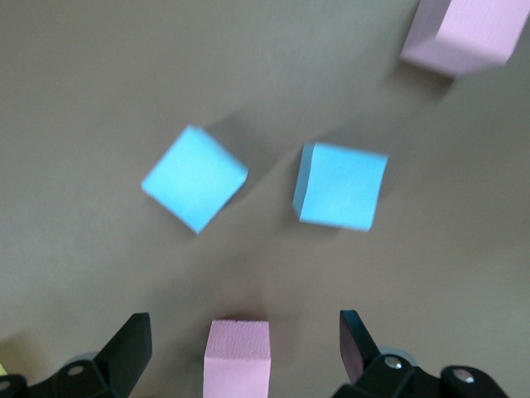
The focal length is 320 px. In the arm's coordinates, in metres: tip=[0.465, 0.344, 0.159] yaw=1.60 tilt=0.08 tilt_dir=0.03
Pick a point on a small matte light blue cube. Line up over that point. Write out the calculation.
Small matte light blue cube: at (194, 180)
Going straight down, the gripper lands at: (254, 229)
Offset right in the picture: about -0.044 m
Offset up in the picture: about 0.058 m
Picture right, in the arm's axes = (cos(yaw), sin(yaw)) = (cos(1.60), sin(1.60)) = (-0.029, 1.000)
Picture up, in the arm's axes = (-sin(yaw), cos(yaw)) = (-1.000, -0.029)
Move = offset right * picture right + offset up * picture up = -0.044 * (-0.029, 1.000) + 0.058 * (-1.000, -0.029) = (-0.057, -0.046) m
Target = tip + move = (0.465, 0.344) + (-0.057, -0.046) = (0.408, 0.298) m
Distance to move = sqrt((-0.057)^2 + (-0.046)^2) = 0.073 m
Lined up already (within 0.02 m)? 0.073 >= 0.02, so no
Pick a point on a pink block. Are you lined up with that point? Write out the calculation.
Pink block: at (238, 347)
Going straight down, the gripper lands at: (254, 229)
Offset right in the picture: about -0.016 m
Offset up in the picture: about -0.106 m
Picture right, in the arm's axes = (cos(yaw), sin(yaw)) = (cos(1.60), sin(1.60)) = (-0.029, 1.000)
Picture up, in the arm's axes = (-sin(yaw), cos(yaw)) = (-1.000, -0.029)
Move = offset right * picture right + offset up * picture up = -0.016 * (-0.029, 1.000) + (-0.106) * (-1.000, -0.029) = (0.106, -0.013) m
Target = tip + move = (0.465, 0.344) + (0.106, -0.013) = (0.571, 0.331) m
Distance to move = sqrt(0.106^2 + (-0.013)^2) = 0.107 m
Lined up (within 0.02 m)? 0.107 >= 0.02, so no
